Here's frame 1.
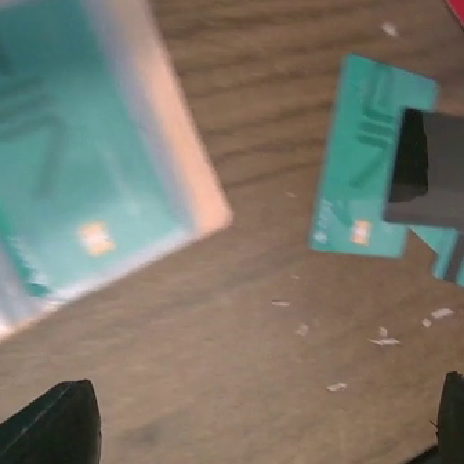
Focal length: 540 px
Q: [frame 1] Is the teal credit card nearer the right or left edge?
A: right
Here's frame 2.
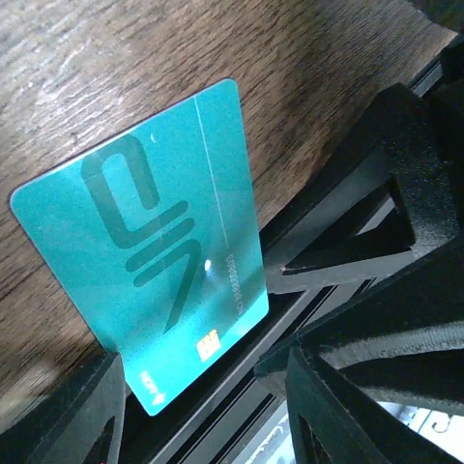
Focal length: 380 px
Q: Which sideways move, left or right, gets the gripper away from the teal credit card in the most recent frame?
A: right
